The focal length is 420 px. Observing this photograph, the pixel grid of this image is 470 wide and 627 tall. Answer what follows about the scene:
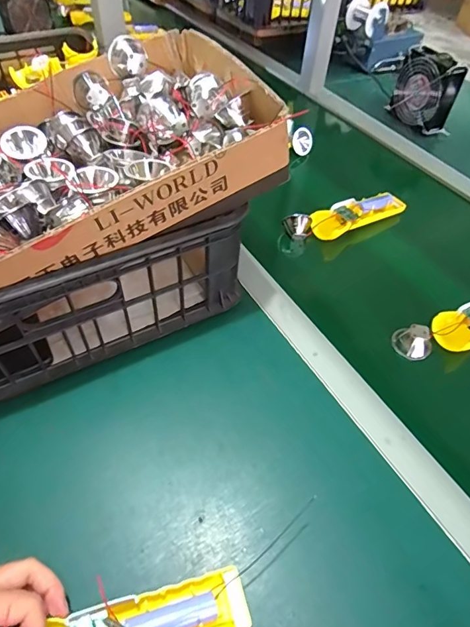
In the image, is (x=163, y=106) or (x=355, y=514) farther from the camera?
(x=163, y=106)

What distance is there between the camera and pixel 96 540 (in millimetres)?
356

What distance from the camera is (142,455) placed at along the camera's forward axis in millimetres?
409

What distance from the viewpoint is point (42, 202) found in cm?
36.8

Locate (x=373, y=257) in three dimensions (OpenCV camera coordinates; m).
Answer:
(0.309, -0.125, 0.957)

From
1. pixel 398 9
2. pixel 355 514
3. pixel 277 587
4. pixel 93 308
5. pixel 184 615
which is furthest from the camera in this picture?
pixel 398 9

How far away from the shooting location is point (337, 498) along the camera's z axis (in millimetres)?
378

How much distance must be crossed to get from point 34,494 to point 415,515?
346mm

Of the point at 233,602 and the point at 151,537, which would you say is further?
the point at 151,537

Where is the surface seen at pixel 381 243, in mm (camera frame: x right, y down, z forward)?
(324, -154, 946)

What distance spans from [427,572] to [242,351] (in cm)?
26.8

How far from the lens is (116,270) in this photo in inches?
15.21

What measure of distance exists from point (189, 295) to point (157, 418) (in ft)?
0.498

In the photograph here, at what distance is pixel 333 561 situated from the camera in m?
0.349

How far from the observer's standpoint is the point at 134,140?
0.457 metres

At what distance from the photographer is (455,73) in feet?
2.452

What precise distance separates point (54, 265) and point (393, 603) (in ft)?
1.288

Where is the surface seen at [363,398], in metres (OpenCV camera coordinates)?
(0.136, 0.090, 0.448)

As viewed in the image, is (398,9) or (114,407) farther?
(398,9)

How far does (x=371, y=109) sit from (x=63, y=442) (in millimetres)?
912

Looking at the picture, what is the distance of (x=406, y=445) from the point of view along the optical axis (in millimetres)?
413

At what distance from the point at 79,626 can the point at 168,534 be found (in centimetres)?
9.1

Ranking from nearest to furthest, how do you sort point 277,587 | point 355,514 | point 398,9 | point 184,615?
point 184,615
point 277,587
point 355,514
point 398,9
